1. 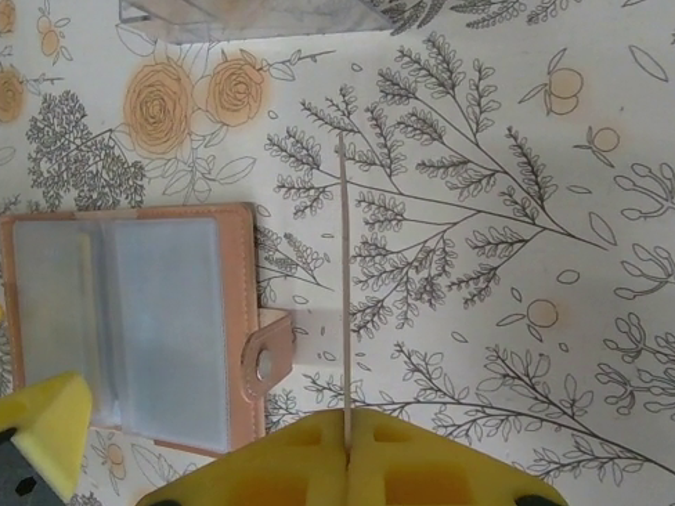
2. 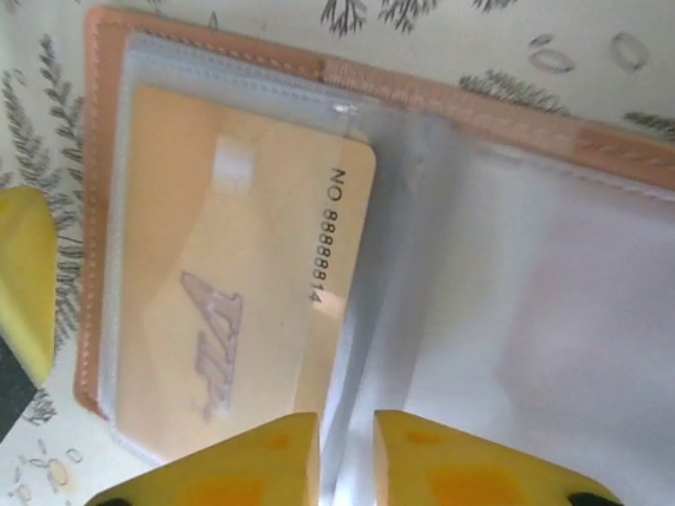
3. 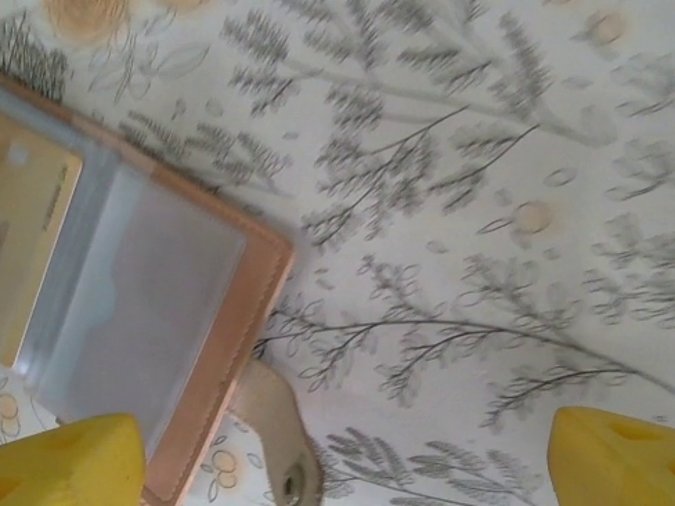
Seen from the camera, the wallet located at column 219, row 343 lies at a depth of 18.4 cm.
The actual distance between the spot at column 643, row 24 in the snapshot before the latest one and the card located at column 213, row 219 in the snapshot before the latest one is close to 7.9 cm.
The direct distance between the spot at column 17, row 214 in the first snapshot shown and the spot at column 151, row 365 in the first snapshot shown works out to 11.3 cm.
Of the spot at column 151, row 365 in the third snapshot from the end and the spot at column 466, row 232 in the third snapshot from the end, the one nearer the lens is the spot at column 466, row 232 in the third snapshot from the end.
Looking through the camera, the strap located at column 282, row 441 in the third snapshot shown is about 15.7 cm away.
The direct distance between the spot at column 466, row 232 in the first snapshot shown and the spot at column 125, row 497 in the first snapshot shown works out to 21.0 cm.
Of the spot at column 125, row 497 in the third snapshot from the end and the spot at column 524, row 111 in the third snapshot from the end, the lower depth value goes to the spot at column 524, row 111 in the third snapshot from the end.
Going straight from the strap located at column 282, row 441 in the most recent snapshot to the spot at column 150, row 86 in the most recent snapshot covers 12.7 cm.
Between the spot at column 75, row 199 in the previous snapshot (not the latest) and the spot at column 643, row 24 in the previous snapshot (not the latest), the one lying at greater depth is the spot at column 75, row 199 in the previous snapshot (not the latest).
